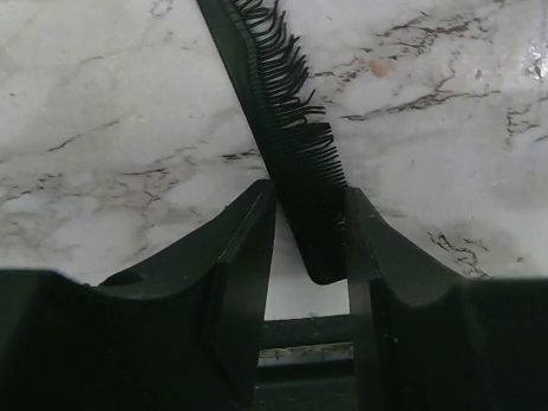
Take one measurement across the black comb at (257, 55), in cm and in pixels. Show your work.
Physical size ≈ 2.3 cm
Edges: (227, 69), (298, 39)
Size in the image = √((298 - 227)² + (69 - 39)²) = 77 px
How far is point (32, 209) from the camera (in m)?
0.153
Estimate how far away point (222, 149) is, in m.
0.146
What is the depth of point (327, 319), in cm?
17.2
